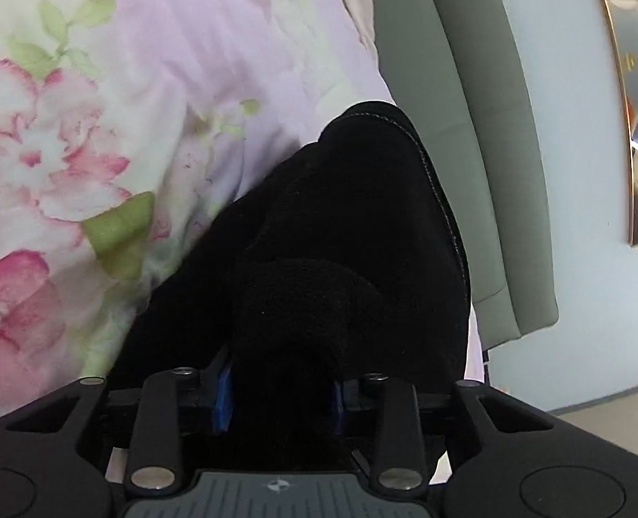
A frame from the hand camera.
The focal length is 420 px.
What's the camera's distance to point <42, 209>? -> In this image, the depth of point <42, 209> is roughly 0.108 m.
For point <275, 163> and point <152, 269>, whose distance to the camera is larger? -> Between point <275, 163> and point <152, 269>, the greater distance from the camera belongs to point <275, 163>.
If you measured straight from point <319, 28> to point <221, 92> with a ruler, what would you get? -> The Euclidean distance from point <319, 28> to point <221, 92> measures 0.329 m.
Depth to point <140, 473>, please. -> Looking through the camera, point <140, 473> is about 0.059 m away.
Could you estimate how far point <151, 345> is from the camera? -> From where the picture was taken, point <151, 345> is about 0.141 m away.
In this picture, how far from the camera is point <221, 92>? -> Point <221, 92> lies at roughly 0.244 m from the camera.
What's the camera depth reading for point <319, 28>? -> From the lens, point <319, 28> is about 0.498 m away.
